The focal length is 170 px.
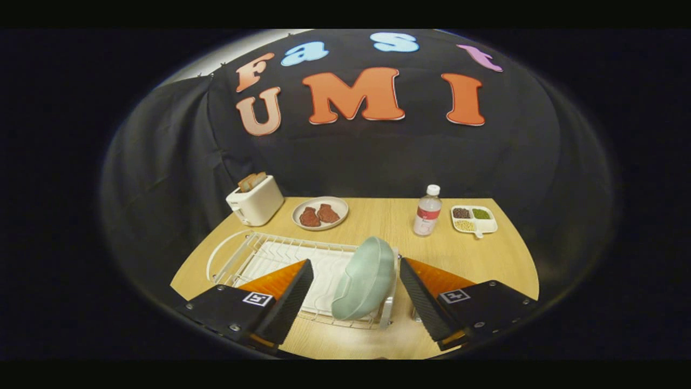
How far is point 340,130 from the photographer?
60.9cm

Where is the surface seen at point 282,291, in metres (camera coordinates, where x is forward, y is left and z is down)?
(0.085, 0.042, 0.065)

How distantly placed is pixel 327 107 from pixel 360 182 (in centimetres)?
37.9

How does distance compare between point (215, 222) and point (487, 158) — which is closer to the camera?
point (487, 158)

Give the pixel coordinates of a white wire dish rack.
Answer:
[253,254]

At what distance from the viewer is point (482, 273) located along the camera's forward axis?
0.309m

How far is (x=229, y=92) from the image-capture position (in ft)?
1.768

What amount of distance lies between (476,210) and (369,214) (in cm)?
41.6

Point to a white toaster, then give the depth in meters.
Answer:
(255, 202), 0.553 meters

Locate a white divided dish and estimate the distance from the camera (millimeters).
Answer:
[474, 220], 486 millimeters

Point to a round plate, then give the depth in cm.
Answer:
(320,213), 63.6 cm

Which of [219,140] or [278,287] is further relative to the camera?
[219,140]

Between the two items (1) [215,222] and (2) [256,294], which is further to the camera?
(1) [215,222]

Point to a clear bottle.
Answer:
(427, 211)

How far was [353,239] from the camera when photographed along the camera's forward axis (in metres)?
0.524

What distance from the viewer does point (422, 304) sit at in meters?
0.080

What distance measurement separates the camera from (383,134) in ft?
1.918

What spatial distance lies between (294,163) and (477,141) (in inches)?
30.61

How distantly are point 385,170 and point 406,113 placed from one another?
0.885ft

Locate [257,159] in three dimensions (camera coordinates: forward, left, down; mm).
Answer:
(781, 475, -225)

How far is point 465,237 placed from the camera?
0.444 m

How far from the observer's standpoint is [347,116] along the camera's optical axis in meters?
0.569
